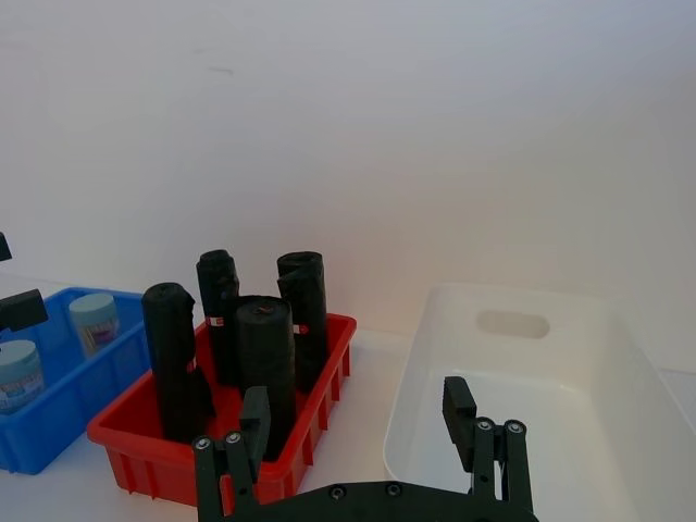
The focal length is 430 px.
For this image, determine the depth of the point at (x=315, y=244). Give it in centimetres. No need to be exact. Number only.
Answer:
60
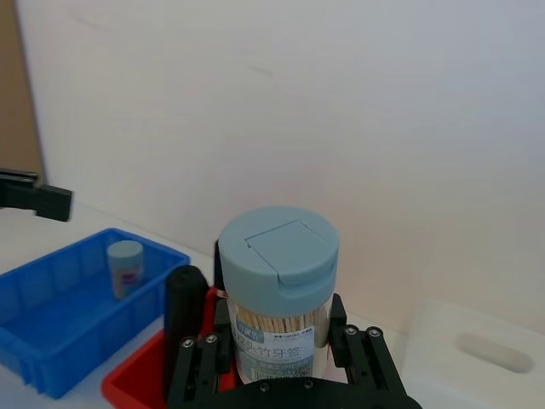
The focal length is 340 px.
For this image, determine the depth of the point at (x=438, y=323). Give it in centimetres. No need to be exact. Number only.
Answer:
41
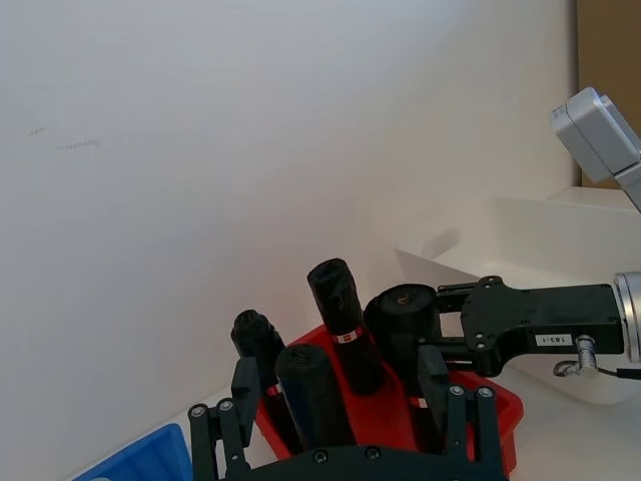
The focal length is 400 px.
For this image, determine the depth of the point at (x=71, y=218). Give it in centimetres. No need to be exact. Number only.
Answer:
42
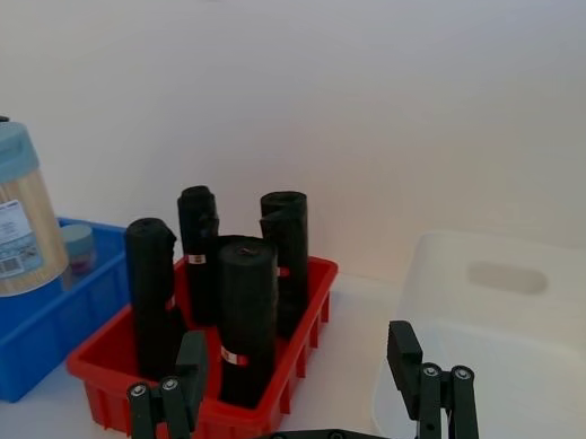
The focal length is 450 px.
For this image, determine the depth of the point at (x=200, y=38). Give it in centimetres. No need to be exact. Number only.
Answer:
56
